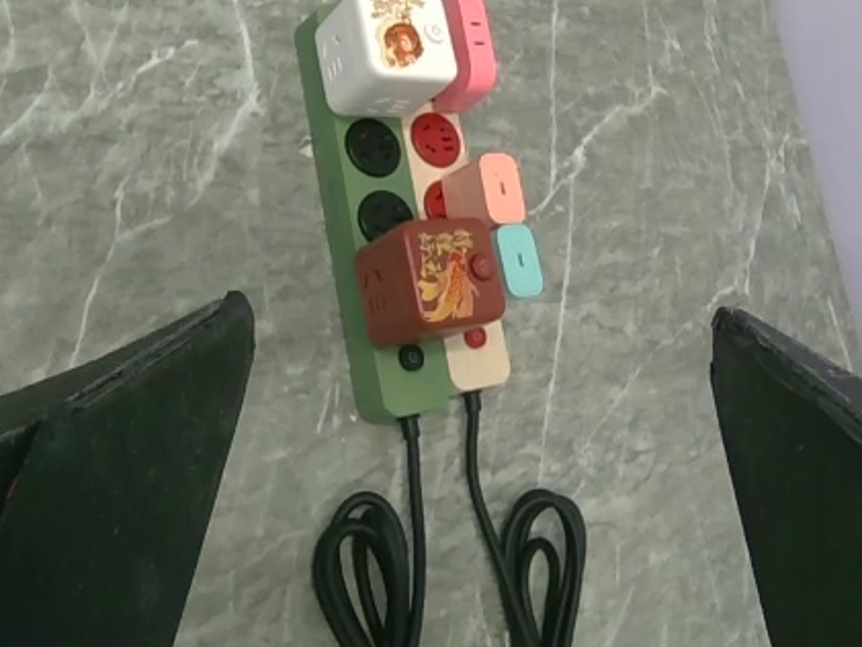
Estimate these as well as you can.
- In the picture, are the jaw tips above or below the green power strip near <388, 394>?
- Above
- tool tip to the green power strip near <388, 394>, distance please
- Roughly 30.1 centimetres
